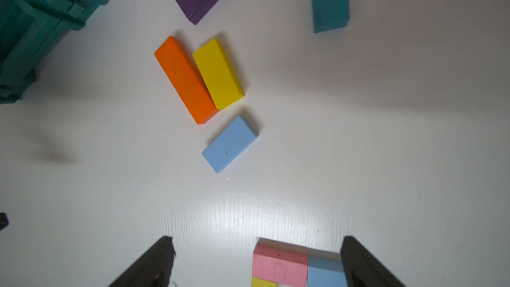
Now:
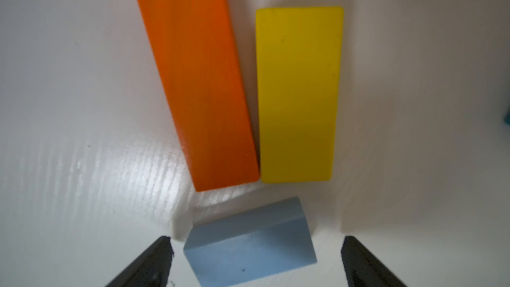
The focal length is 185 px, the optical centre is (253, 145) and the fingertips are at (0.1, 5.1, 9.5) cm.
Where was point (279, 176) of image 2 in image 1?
[222, 103]
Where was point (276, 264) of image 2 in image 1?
[239, 144]
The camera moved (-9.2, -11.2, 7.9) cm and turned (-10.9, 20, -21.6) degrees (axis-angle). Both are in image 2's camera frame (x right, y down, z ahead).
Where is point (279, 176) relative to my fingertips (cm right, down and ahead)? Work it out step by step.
In image 1: (222, 103)
Lens distortion: small
Corrected for the turn = (222, 103) rotated by (10.9, -20, 21.6) degrees = (175, 33)
Disparity in y = 33 - 176 = -143 px
Pixels from centre = 33 - 145 = -112 px
Depth = (focal length * move down - pixels from centre * move ahead) / disparity = (185 * (-11.2) - (-112) * 7.9) / (-143) = (-2072 - (-884.8)) / (-143) = -1187.2 / (-143) = 8.3 cm
Right of the camera = (x - centre x) * depth / focal length = (279 - 253) * 8.3 / 185 = 1.2 cm
Down from the camera = (y - centre y) * depth / focal length = (176 - 145) * 8.3 / 185 = 1.4 cm
Offset = (right, down, depth) - fingertips = (1.2, 1.4, 8.3) - (0.1, 5.1, 9.5) = (1.1, -3.7, -1.2) cm
If I closed now, would that point be between the fingertips? no
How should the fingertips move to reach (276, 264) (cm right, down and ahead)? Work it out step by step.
In image 1: (239, 144)
Lens distortion: small
Corrected for the turn = (239, 144) rotated by (10.9, -20, 21.6) degrees = (178, 88)
Disparity in y = 88 - 264 = -176 px
Pixels from centre = 88 - 145 = -57 px
Depth = (focal length * move down - pixels from centre * move ahead) / disparity = (185 * (-11.2) - (-57) * 7.9) / (-176) = (-2072 - (-450.3)) / (-176) = -1621.7 / (-176) = 9.2 cm
Right of the camera ~ 1.2 cm
Down from the camera ~ 5.5 cm
Offset = (right, down, depth) - fingertips = (1.2, 5.5, 9.2) - (0.1, 5.1, 9.5) = (1.1, 0.4, -0.3) cm
If I closed now, would that point be between the fingertips? yes
